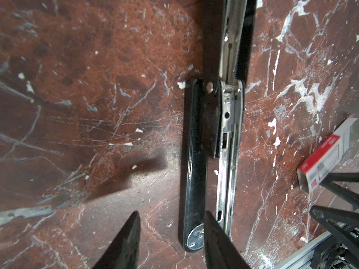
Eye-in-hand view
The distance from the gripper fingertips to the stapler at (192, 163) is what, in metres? Close to 0.042 metres.
